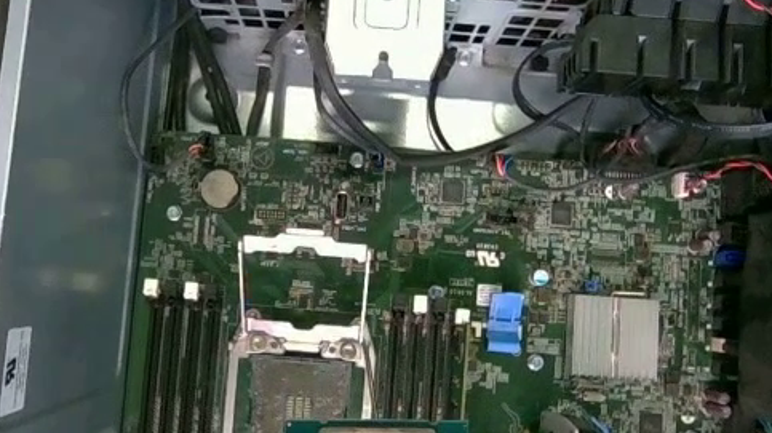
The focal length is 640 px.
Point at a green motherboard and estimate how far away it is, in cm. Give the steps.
Pixel: (393, 267)
Opposite edges: (130, 346), (710, 358)
Size in pixels = √((710 − 130)² + (358 − 346)²) = 580 px
Real size ≈ 30.1 cm
Distance from the camera = focal length × real size ÷ size in pixels = 640 × 30.1 ÷ 580 = 33.2 cm
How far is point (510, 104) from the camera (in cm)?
35.4
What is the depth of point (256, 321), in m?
0.327
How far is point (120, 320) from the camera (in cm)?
32.1
